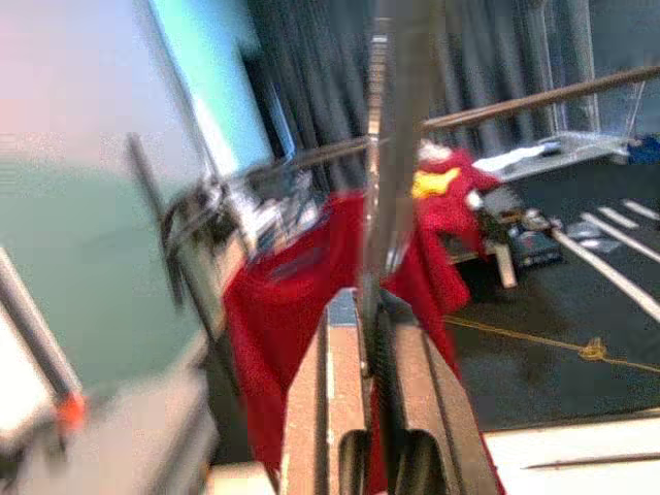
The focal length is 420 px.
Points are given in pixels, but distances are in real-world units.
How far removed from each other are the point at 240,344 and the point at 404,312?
538 millimetres

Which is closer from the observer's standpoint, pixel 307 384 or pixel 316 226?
pixel 307 384

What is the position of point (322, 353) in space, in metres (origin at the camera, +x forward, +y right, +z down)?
(0.081, -0.002, 0.022)

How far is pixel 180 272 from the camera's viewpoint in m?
0.68

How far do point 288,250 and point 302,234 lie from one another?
0.103 feet

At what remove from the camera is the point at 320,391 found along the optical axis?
73 mm

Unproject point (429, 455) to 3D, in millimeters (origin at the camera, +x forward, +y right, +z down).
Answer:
(65, 15, 34)

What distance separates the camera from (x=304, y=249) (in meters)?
0.62

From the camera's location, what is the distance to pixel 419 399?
7.1 cm

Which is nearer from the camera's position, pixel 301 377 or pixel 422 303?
pixel 301 377

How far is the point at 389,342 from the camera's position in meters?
0.08

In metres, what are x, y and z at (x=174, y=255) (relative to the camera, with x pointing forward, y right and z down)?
(0.680, -0.254, 0.025)

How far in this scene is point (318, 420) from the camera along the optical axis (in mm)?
70

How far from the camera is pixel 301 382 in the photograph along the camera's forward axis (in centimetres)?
7.8

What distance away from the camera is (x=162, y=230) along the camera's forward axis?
66.6 cm

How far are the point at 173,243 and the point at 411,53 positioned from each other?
0.69 m

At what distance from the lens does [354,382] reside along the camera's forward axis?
0.236 ft

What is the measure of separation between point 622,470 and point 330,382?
1196 mm

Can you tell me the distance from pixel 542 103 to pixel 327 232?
1.180 feet

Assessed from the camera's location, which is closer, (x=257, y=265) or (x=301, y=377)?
(x=301, y=377)

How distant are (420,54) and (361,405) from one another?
0.187ft
